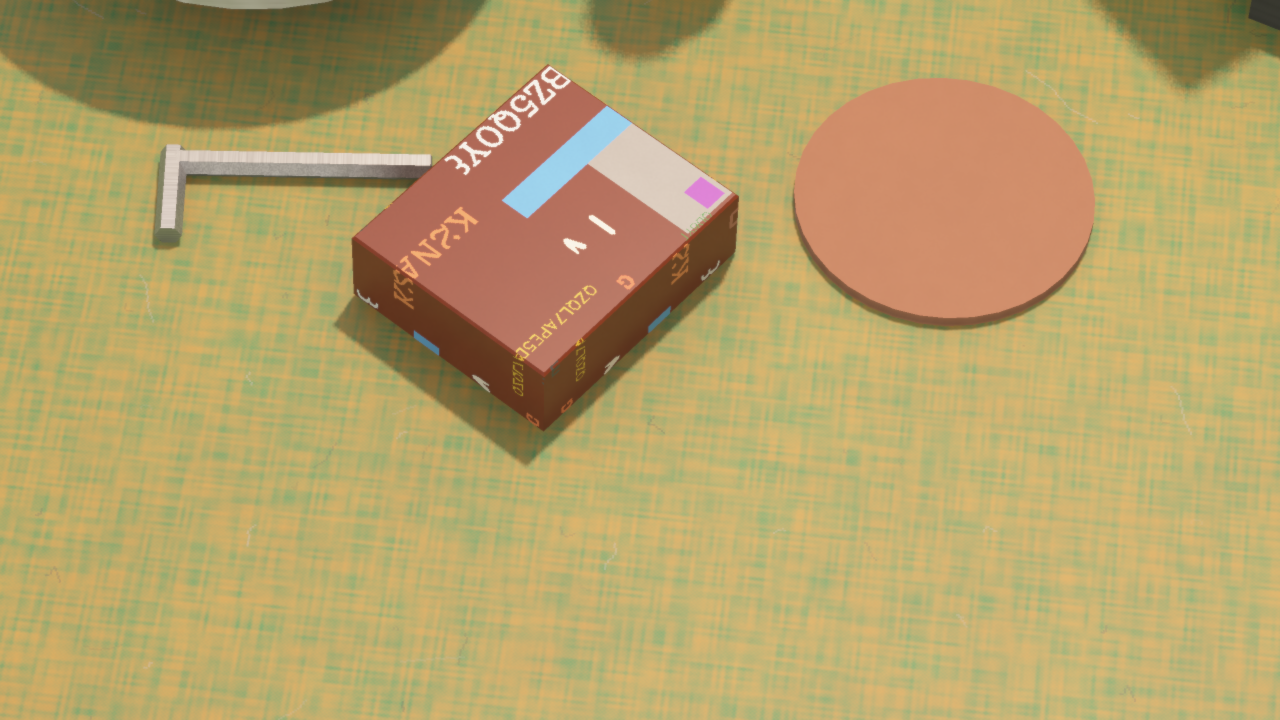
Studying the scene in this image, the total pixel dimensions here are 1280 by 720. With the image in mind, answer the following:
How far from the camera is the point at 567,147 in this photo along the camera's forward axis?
151.5cm

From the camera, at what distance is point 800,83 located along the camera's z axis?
1.57 meters

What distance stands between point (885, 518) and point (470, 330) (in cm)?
13.1

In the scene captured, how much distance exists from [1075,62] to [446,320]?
0.733 ft

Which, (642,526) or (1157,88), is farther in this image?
(1157,88)

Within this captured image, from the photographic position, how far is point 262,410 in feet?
4.90

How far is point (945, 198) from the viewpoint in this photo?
1538 mm

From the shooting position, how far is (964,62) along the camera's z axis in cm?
157.4

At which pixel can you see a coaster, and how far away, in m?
[944,201], 1.538 m

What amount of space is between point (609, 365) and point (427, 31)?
0.454 feet

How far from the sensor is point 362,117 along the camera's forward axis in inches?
61.26

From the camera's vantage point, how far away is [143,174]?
1542 millimetres

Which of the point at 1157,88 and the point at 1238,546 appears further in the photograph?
the point at 1157,88

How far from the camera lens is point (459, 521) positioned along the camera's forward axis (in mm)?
1472

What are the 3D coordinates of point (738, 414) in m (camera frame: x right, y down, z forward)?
(0.029, 0.016, 1.496)

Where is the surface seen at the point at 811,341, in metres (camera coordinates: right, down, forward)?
(0.050, -0.005, 1.512)

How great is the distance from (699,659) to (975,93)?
218 mm
